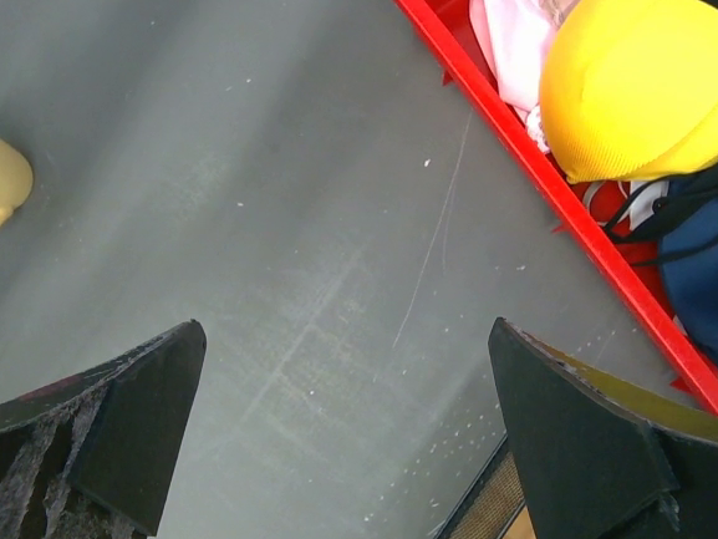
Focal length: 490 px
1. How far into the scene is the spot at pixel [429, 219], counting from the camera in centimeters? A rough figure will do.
40 cm
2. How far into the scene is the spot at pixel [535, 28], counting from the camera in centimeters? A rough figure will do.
37 cm
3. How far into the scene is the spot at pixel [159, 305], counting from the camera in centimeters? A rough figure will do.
42 cm
